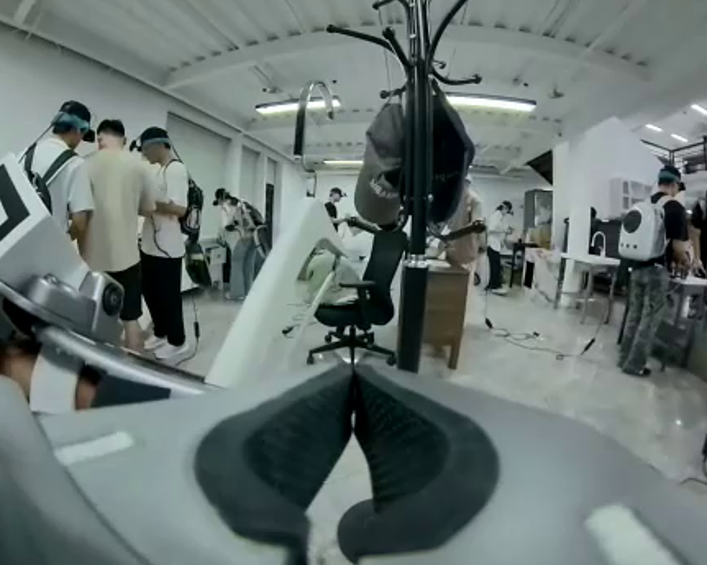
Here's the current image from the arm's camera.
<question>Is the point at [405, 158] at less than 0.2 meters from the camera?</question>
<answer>no</answer>
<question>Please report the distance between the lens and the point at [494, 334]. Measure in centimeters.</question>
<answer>239.8 centimeters</answer>
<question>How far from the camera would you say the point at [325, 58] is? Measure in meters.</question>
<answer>2.056 meters</answer>
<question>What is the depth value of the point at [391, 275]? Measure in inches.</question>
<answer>69.0 inches</answer>
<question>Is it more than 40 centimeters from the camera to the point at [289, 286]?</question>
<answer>no</answer>
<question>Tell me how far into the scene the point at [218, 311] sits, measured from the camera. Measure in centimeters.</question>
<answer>272.6 centimeters</answer>
